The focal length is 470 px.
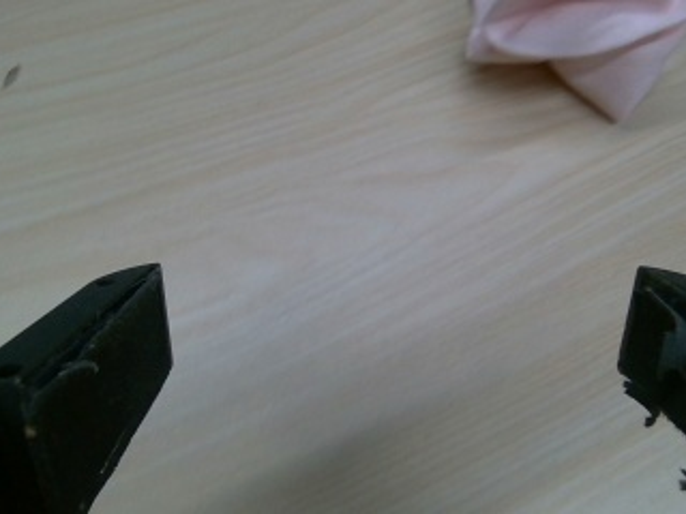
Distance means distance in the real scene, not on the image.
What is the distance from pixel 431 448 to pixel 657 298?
0.086 meters

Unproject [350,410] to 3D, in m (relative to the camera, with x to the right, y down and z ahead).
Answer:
(0.002, 0.049, 0.147)

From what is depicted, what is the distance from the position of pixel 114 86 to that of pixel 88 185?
0.057 meters

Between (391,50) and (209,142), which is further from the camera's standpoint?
(391,50)

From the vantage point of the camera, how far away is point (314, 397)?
149 millimetres

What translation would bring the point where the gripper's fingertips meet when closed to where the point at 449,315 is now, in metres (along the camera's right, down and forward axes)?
(0.025, 0.013, 0.049)

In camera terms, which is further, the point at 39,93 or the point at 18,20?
the point at 18,20

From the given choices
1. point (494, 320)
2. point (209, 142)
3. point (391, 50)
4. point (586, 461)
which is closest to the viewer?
point (586, 461)

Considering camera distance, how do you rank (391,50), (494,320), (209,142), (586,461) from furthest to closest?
(391,50) > (209,142) > (494,320) > (586,461)

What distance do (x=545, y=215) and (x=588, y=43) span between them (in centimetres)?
8.0

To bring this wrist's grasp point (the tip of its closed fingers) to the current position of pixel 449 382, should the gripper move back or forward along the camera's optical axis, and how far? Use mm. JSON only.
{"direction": "forward", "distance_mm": 38}

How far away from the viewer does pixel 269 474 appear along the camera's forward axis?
0.138 m

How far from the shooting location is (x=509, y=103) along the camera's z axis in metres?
0.213

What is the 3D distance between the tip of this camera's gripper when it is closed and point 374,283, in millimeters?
55

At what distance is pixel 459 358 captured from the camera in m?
0.155

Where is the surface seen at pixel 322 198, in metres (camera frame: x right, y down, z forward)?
(-0.008, -0.024, 0.187)

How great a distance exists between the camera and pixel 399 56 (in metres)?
0.228

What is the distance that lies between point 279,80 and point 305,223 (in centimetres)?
8.1

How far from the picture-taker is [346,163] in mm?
195

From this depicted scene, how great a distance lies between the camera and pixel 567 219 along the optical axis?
182mm

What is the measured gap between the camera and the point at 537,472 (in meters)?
0.139

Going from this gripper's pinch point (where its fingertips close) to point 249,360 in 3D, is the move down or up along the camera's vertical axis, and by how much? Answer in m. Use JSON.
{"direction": "down", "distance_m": 0.027}

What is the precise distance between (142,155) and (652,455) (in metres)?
0.215

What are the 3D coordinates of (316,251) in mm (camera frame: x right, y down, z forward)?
(-10, -2, 175)

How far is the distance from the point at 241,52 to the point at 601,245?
185mm

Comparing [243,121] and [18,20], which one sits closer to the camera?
[243,121]

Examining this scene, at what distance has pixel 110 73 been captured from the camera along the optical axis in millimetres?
221
